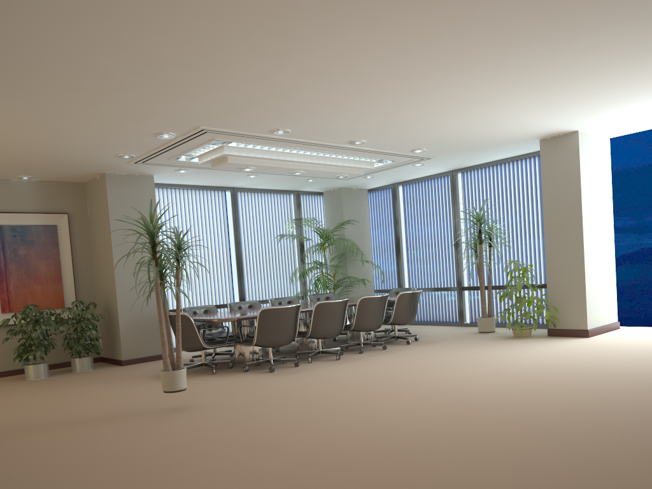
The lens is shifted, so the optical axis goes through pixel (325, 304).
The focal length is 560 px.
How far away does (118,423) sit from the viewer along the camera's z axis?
202 inches

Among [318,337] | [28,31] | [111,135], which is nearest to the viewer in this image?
[28,31]

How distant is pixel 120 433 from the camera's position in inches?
187

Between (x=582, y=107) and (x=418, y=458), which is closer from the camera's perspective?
(x=418, y=458)

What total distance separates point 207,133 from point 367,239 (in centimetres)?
619

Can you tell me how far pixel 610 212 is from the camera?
8.90m

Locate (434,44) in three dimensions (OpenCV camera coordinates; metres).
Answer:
(0.89, -2.14, 4.61)

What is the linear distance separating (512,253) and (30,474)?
340 inches

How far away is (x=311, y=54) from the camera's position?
4638 millimetres

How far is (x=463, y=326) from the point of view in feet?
36.1

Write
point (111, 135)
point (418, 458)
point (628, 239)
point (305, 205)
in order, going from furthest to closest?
point (628, 239) → point (305, 205) → point (111, 135) → point (418, 458)

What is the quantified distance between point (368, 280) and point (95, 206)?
19.4ft

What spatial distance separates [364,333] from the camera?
9.60 m

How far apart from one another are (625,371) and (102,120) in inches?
241

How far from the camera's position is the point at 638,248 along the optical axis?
101 feet

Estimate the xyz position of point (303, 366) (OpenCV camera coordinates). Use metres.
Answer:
(-0.31, 0.84, 7.59)

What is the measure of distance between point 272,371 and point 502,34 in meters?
4.62

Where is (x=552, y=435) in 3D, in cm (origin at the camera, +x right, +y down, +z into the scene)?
(157, 91, 388)

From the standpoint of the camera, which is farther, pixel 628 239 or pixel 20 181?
pixel 628 239

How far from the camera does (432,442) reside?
3.92 meters

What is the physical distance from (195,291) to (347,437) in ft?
23.2

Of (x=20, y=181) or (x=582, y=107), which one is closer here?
(x=582, y=107)

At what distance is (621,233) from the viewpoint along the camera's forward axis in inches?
1227
